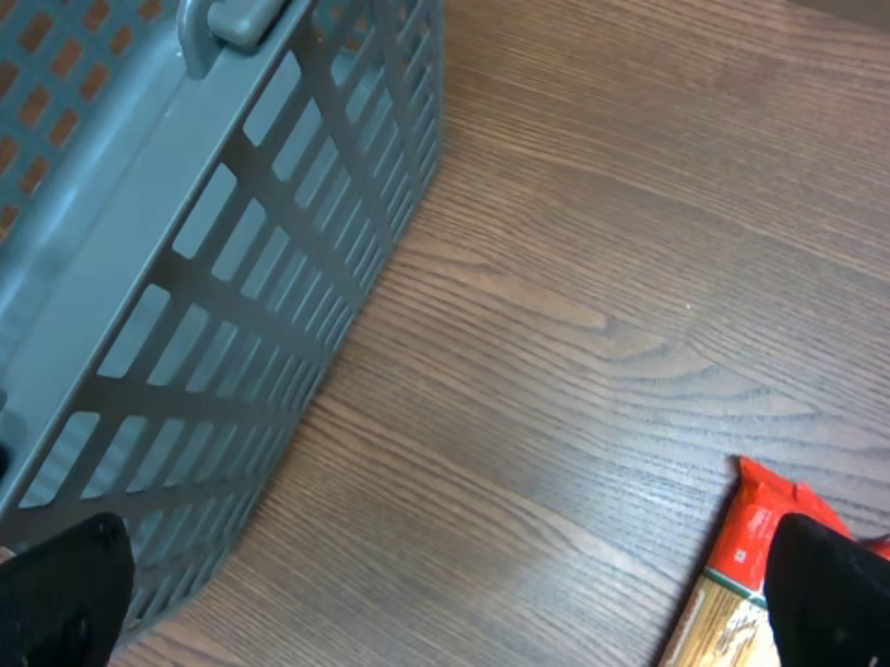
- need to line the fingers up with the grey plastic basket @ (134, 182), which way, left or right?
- left
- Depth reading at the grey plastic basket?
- 13.0 cm
